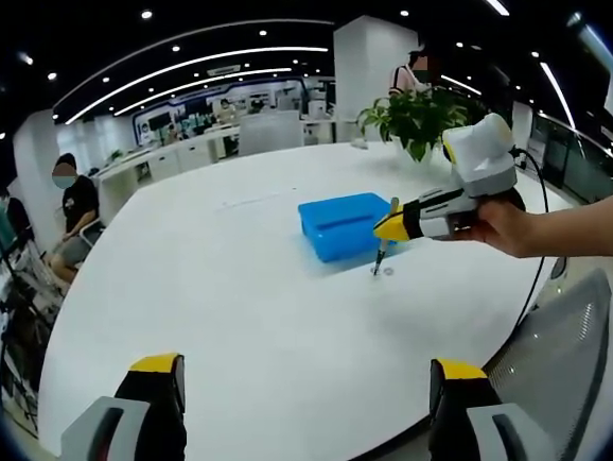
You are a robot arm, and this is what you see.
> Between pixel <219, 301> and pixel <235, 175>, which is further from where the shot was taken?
pixel <235, 175>
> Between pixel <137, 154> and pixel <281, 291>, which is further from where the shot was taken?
pixel <137, 154>
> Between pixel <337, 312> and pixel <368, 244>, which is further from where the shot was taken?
pixel <368, 244>
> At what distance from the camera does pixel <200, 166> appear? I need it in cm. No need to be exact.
226 cm
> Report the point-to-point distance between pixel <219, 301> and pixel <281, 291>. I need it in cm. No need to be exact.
10 cm
